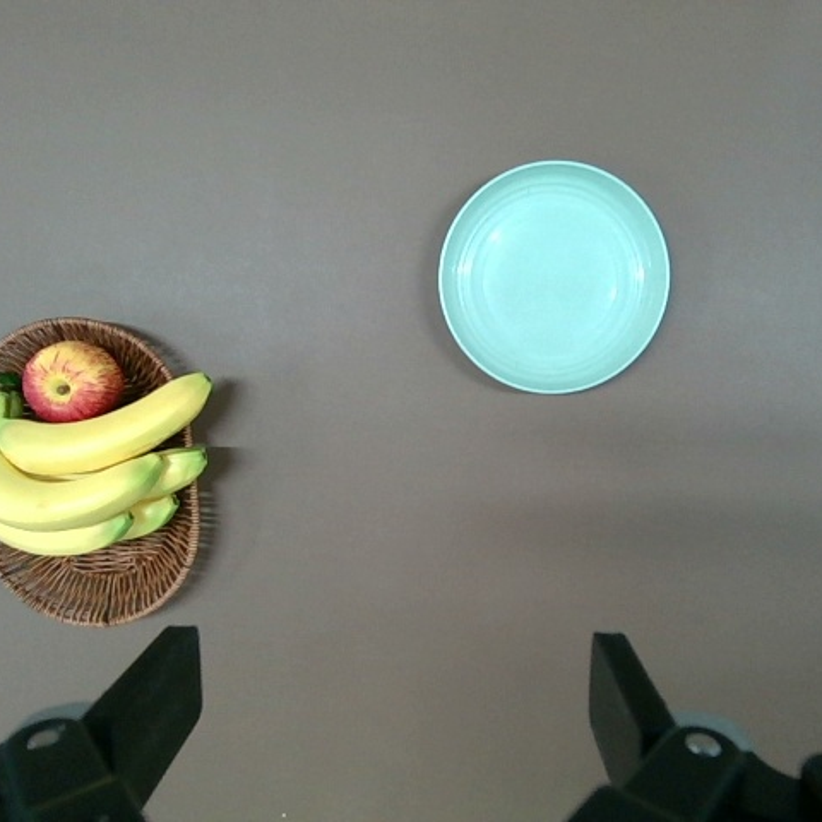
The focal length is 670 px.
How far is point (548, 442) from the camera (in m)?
0.61
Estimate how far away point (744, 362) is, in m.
0.60
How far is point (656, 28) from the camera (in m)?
0.57
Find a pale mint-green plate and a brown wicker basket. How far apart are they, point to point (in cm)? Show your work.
Pale mint-green plate: at (555, 276), depth ≈ 59.2 cm
Brown wicker basket: at (101, 583), depth ≈ 61.5 cm
Offset in the image plane ≈ 50.4 cm
Depth offset = 61.5 - 59.2 = 2.3 cm
Distance = √(offset in the image plane² + depth offset²) = √(50.4² + 2.3²) = 50.5 cm
